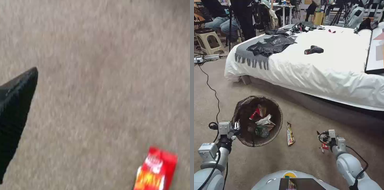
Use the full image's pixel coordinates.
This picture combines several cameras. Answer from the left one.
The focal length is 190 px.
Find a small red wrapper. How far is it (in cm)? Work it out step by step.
Position in the image: (154, 172)
Endpoints: (138, 169), (172, 179)
Apparent size = sqrt((172 - 138)^2 + (179 - 169)^2) = 35 px
True size: about 4.2 cm
Depth = focal length * true size / apparent size = 190 * 4.2 / 35 = 22.8 cm
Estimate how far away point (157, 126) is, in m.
0.26
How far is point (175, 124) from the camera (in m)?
0.26
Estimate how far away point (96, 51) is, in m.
0.29
